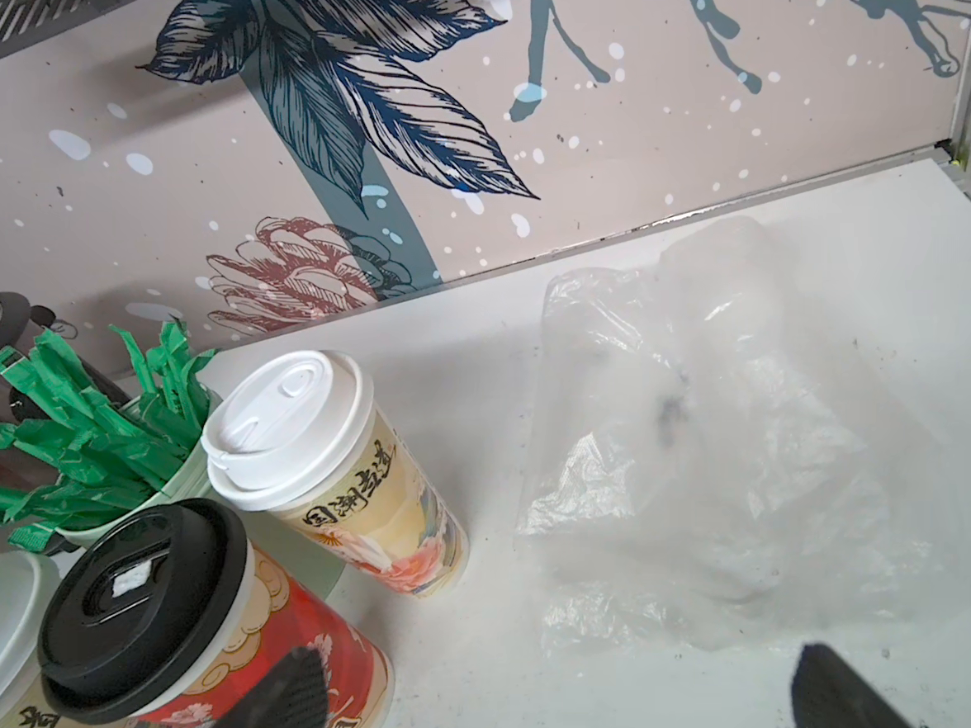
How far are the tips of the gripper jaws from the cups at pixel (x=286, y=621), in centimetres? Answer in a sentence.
The Euclidean distance from the gripper fingertips to the cups at pixel (x=286, y=621) is 23.4 cm.
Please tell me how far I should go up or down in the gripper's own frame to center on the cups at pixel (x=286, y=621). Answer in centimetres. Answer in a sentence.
The TCP, moving up or down in the tool frame to center on the cups at pixel (x=286, y=621), needs to go 14.2 cm down.
